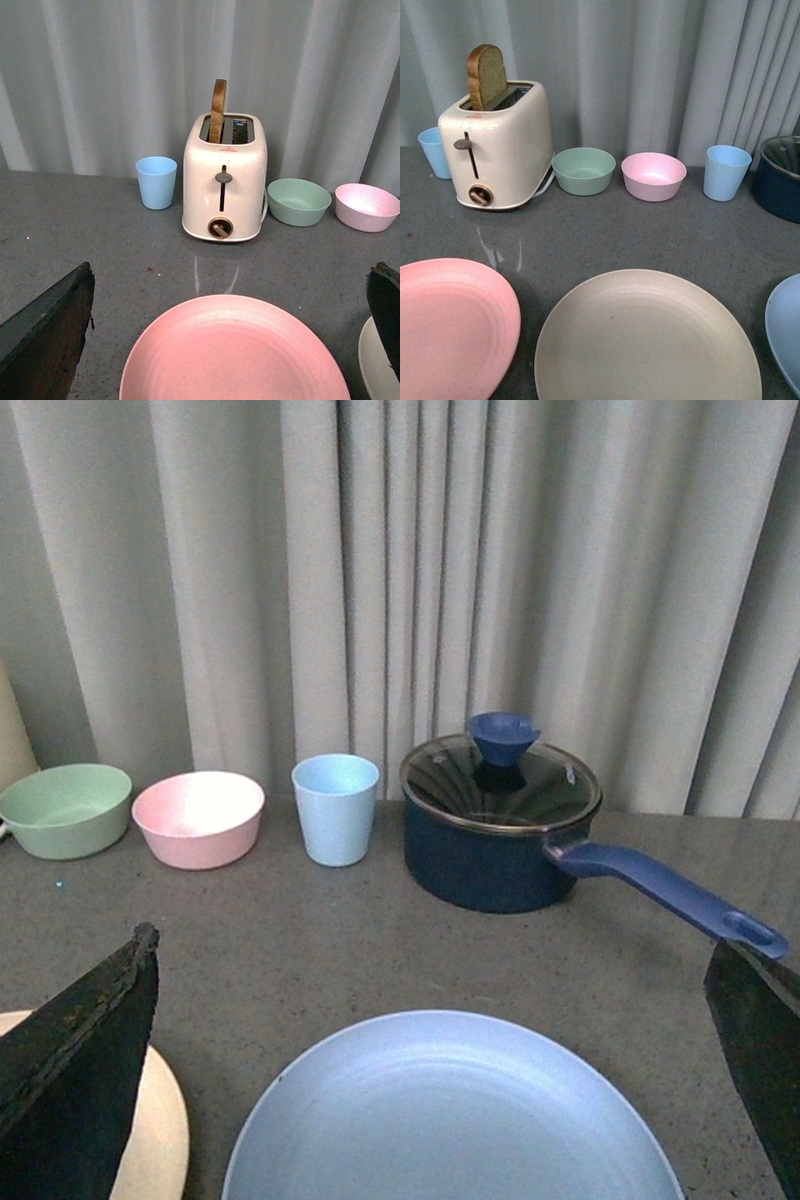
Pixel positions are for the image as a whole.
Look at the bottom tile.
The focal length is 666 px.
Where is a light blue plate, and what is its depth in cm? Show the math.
Position in the image: (447, 1117)
Edges: (257, 1104), (629, 1104)
Span in the image = 629 − 257 = 372 px
Actual span ≈ 20.3 cm
Distance = focal length × actual span ÷ span in the image = 666 × 20.3 ÷ 372 = 36.3 cm
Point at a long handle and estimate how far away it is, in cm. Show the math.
Position in the image: (663, 886)
Edges: (566, 845), (787, 945)
Span in the image = √((787 − 566)² + (945 − 845)²) = 243 px
Actual span ≈ 16.4 cm
Distance = focal length × actual span ÷ span in the image = 666 × 16.4 ÷ 243 = 44.9 cm
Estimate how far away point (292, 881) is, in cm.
58.3
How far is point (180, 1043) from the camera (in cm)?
42.7
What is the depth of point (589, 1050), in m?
0.430
